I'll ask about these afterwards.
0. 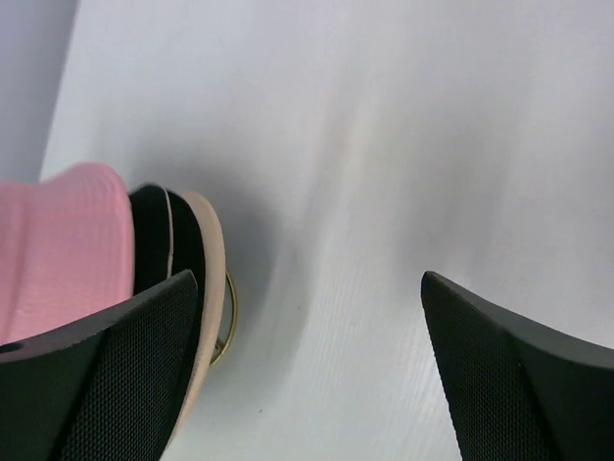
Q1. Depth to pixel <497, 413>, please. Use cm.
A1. 8.7

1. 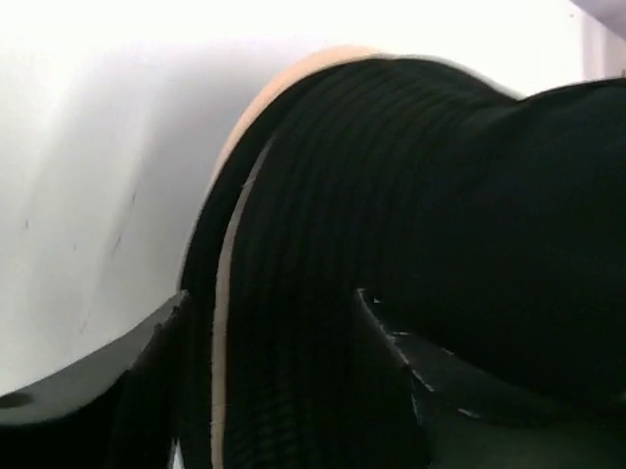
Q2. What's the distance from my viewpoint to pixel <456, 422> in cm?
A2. 6.2

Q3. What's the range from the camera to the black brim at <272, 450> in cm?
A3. 14.9

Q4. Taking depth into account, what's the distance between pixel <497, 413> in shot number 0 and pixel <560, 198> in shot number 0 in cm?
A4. 22.1

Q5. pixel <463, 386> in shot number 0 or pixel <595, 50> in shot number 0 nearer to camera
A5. pixel <463, 386> in shot number 0

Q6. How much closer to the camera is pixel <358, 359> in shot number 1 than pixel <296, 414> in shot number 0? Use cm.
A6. 20.6

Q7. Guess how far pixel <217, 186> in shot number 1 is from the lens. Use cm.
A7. 18.3

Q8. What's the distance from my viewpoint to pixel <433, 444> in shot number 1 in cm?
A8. 7.0

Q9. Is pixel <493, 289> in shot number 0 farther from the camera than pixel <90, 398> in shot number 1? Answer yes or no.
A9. yes

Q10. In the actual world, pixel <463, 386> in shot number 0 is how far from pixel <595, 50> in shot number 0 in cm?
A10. 27.2

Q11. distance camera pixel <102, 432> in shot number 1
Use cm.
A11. 6.7

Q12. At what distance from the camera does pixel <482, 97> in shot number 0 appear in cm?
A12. 28.9

